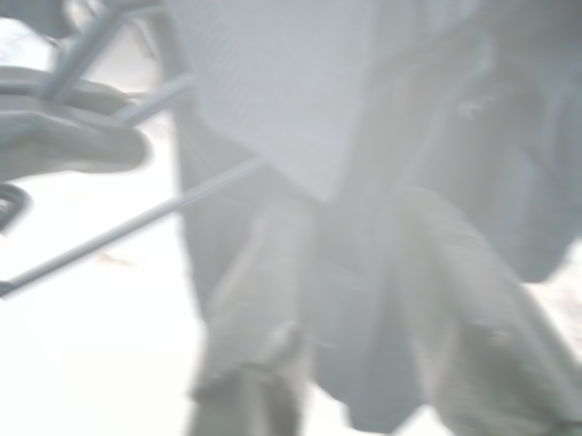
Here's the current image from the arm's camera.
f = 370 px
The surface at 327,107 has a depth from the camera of 8.1 centimeters.
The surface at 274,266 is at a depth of 6.3 centimeters.
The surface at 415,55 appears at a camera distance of 9.6 centimeters.
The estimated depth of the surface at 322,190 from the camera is 8.8 centimeters.
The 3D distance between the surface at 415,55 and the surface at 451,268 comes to 6.2 centimeters.
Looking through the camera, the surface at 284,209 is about 8.2 centimeters away.
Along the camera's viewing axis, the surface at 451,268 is 6.2 centimeters out.
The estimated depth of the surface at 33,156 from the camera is 11.1 centimeters.
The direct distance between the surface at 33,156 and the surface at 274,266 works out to 9.4 centimeters.
